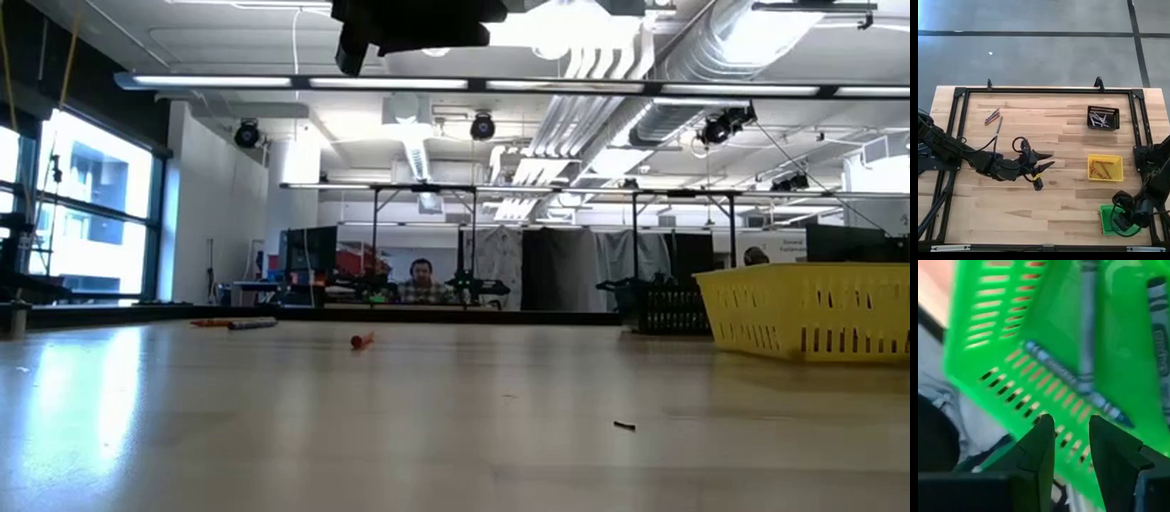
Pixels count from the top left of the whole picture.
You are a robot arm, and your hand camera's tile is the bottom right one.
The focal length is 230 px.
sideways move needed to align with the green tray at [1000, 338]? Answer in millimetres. Measured left/right from the fingertips, the green tray at [1000, 338] sits 45 millimetres left.
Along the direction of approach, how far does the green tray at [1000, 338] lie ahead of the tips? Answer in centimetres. The along-axis distance from the fingertips to the green tray at [1000, 338] works out to 5.2 centimetres.
